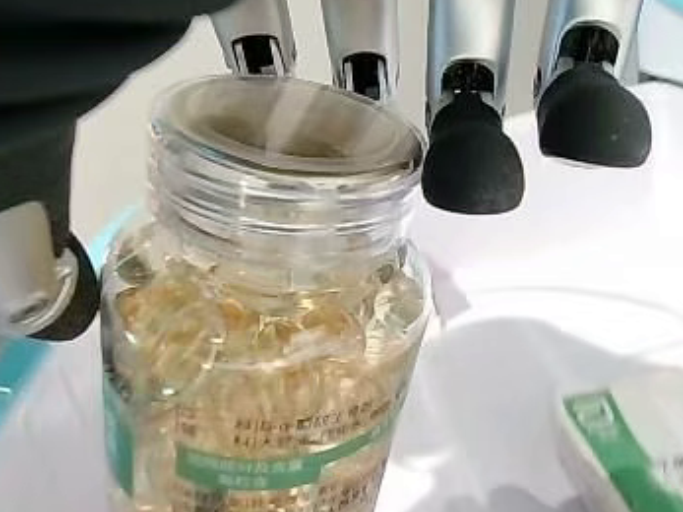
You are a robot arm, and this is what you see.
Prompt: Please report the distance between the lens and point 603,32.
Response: ~9.7 cm

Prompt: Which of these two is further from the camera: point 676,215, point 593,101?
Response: Point 676,215

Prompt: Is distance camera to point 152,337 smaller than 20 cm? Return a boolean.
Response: True

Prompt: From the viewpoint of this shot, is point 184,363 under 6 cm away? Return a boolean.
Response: False

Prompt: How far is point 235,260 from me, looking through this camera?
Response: ~8.6 cm

